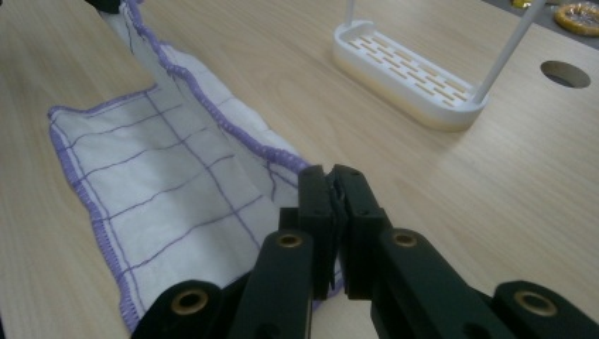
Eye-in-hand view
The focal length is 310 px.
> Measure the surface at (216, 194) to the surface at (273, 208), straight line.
The distance is about 1.7 in.
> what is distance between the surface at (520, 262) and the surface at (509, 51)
Straight line: 5.8 in.
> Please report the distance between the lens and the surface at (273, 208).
Close to 8.6 in.
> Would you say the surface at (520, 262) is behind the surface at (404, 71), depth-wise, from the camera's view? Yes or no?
no
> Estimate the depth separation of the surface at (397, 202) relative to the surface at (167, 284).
The surface at (397, 202) is 1.7 in farther back.
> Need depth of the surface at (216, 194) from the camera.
That's 8.8 in.
